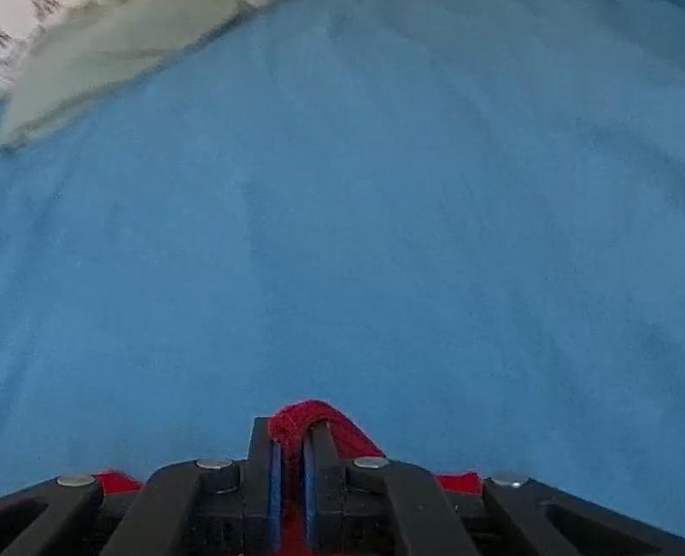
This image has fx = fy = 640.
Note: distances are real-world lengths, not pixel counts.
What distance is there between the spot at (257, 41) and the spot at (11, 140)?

Measured in 3D, the distance from the spot at (257, 41) to the spot at (11, 140) is 45.7 centimeters.

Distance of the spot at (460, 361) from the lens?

The camera is separated from the spot at (460, 361) by 27.4 centimeters.

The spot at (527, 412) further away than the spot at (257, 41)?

No.

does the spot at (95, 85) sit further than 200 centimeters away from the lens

No.

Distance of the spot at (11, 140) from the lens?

The image puts the spot at (11, 140) at a depth of 91.6 centimeters.

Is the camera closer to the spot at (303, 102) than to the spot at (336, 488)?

No.

